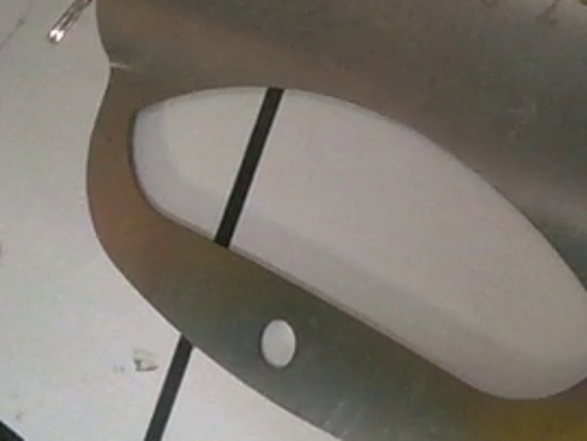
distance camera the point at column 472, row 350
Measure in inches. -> 4.9
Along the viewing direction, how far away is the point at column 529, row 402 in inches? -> 4.7
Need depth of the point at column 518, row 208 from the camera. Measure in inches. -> 4.8
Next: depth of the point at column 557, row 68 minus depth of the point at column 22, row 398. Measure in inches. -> -2.5
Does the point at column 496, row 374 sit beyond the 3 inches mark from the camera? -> yep
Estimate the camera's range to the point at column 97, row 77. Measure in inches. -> 7.3
